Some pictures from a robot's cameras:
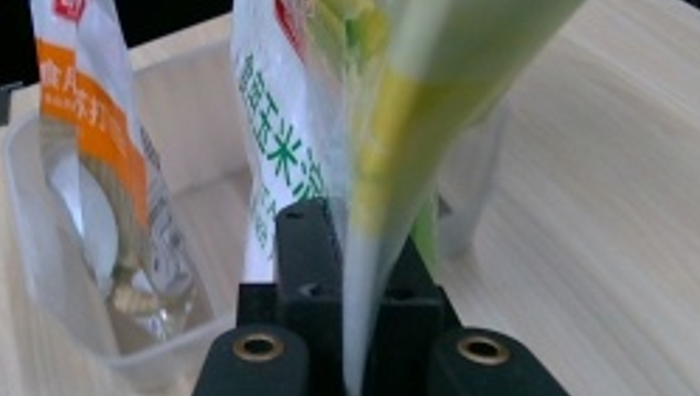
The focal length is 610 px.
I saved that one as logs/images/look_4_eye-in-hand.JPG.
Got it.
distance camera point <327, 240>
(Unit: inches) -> 3.6 inches.
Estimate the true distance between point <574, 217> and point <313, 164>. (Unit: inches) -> 11.6 inches.
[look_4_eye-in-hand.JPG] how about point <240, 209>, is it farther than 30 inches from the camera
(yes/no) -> No.
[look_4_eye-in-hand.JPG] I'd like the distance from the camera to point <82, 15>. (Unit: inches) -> 10.3 inches.
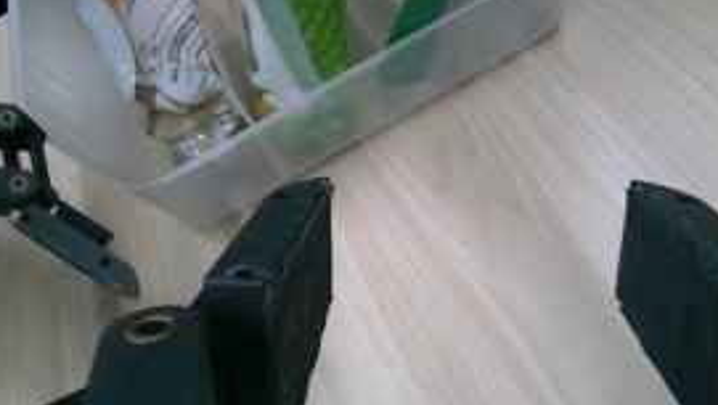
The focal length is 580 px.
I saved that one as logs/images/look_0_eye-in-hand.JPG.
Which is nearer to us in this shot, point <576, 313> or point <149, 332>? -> Point <149, 332>.
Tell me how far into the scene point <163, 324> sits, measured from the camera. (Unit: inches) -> 2.8 inches.
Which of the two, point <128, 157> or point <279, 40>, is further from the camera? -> Point <128, 157>.
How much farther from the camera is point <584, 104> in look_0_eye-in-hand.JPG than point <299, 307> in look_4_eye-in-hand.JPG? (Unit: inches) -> 6.9 inches.
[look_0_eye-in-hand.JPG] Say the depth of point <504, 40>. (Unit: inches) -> 10.3 inches.
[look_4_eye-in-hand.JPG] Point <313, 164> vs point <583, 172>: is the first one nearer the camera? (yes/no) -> Yes.
